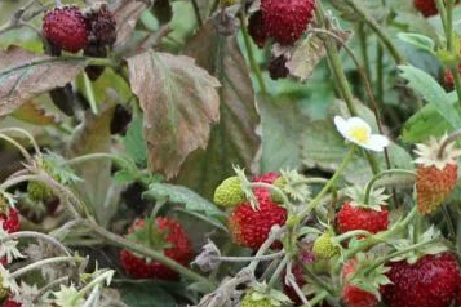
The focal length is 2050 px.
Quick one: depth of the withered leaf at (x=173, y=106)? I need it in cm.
~50.6 cm
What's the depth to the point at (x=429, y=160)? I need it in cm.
~43.1 cm
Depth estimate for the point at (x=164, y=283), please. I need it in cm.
~53.6 cm
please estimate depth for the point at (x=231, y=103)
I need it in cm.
~53.1 cm
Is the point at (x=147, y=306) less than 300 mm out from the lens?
no
